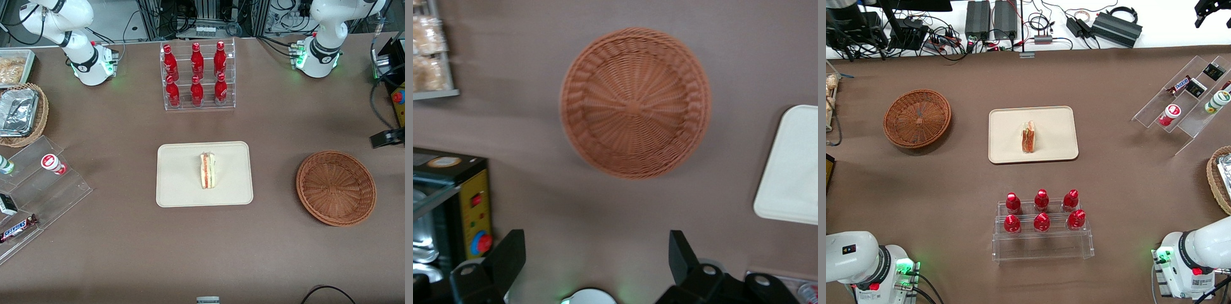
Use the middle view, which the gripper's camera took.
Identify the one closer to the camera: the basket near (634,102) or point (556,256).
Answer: The basket near (634,102)
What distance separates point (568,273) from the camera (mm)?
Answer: 701 millimetres
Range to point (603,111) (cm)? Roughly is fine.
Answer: 53 centimetres
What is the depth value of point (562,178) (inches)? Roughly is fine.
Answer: 24 inches
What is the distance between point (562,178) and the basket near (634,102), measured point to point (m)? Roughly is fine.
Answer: 0.26 metres
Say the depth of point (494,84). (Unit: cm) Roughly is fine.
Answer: 55 centimetres
